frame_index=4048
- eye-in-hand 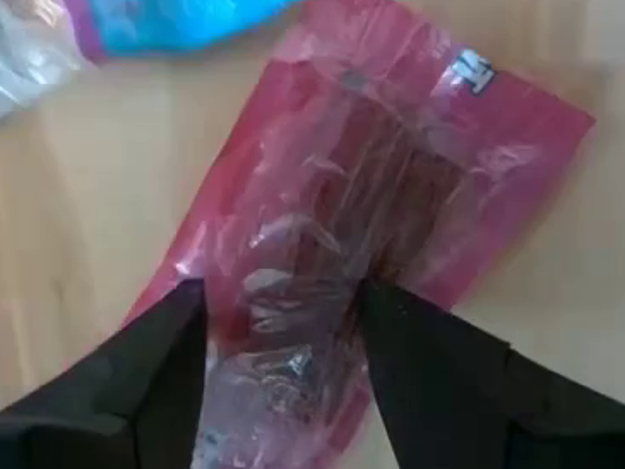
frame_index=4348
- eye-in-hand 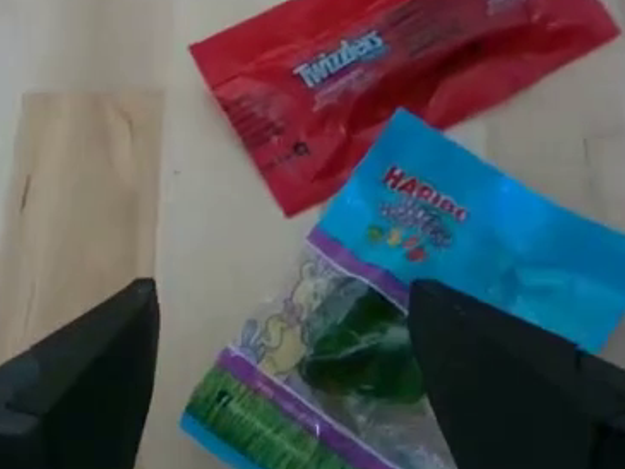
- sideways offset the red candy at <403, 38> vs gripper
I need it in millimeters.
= 36 to the right
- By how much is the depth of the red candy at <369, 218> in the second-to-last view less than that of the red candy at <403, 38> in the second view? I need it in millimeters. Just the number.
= 49
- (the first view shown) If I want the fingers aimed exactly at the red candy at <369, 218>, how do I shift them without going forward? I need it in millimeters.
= 15 to the right and 18 up
